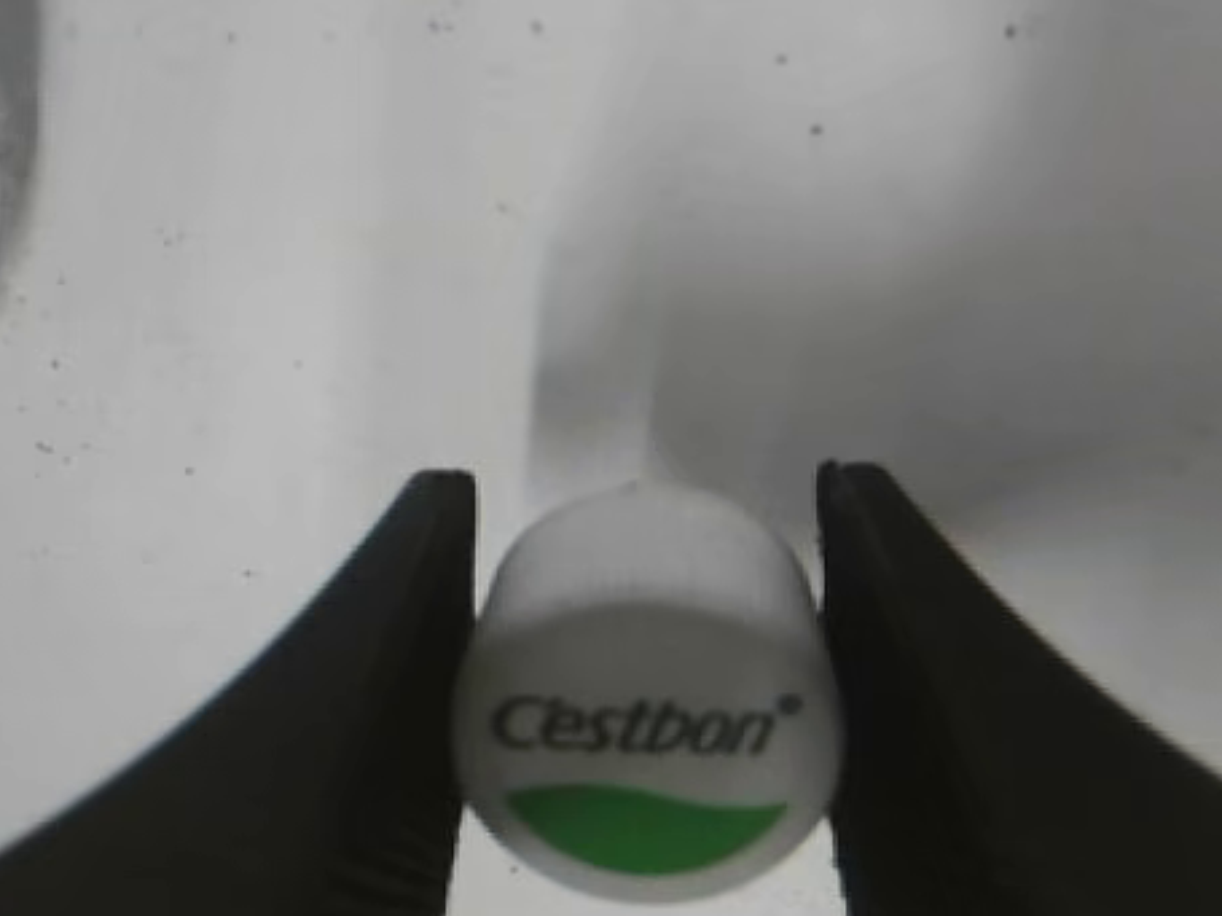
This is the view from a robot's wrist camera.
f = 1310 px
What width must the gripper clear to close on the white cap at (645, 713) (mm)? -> 29 mm
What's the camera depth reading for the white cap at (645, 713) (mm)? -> 98 mm
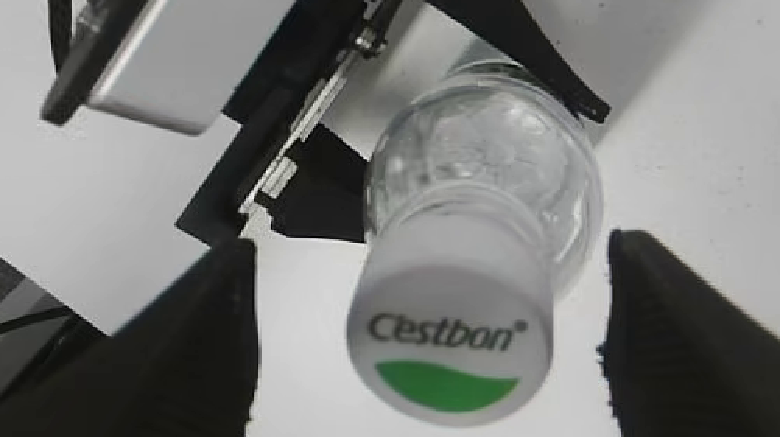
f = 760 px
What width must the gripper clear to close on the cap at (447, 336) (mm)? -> 30 mm
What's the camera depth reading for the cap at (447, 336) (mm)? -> 113 mm
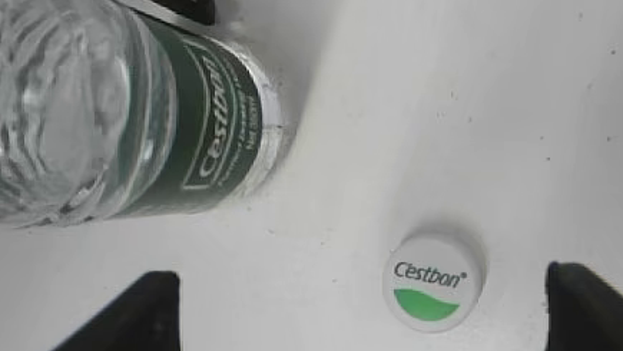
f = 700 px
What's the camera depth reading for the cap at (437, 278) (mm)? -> 227 mm
